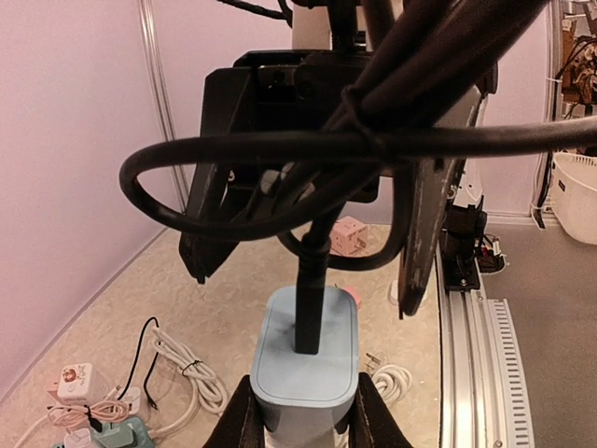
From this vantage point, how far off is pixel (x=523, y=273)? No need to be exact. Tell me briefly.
Pixel (x=523, y=273) lies at roughly 22 in from the camera.

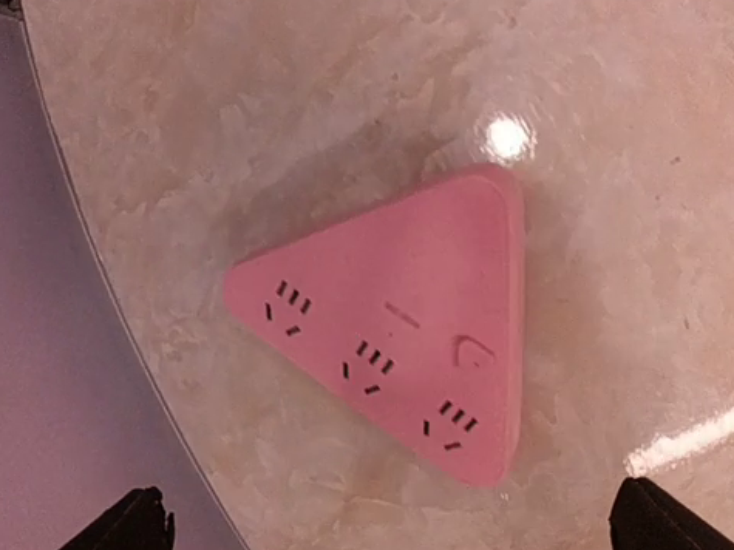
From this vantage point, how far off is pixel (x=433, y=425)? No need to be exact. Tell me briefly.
Pixel (x=433, y=425) lies at roughly 9 in from the camera.

